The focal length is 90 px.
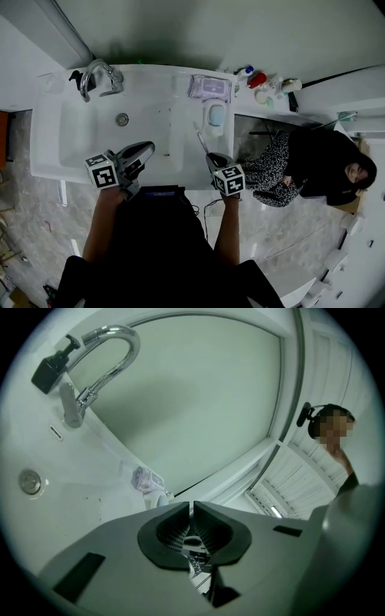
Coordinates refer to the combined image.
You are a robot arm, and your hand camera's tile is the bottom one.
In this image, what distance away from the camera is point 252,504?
3.472m

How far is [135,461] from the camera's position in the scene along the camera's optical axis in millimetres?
348

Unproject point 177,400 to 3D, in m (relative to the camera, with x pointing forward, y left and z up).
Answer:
(0.456, 0.082, 0.337)

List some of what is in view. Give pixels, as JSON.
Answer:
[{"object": "chrome faucet", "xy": [111, 379]}]

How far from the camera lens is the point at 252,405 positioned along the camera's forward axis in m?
0.731

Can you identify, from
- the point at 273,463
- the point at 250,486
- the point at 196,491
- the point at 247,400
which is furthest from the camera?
the point at 250,486

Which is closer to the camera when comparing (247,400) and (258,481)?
(247,400)

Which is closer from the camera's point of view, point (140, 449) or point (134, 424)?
point (134, 424)

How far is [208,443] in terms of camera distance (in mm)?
816

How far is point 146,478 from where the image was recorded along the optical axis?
339 millimetres

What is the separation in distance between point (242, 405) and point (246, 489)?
155.70 inches

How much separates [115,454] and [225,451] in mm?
1021

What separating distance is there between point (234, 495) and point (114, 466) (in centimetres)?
312.1

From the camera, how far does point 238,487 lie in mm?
2067

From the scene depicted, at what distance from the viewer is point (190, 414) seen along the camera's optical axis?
0.549 meters

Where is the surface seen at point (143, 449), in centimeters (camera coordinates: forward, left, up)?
(55.7, 32.3, 7.2)

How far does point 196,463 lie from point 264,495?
11.487 ft

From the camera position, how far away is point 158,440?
56.8 cm
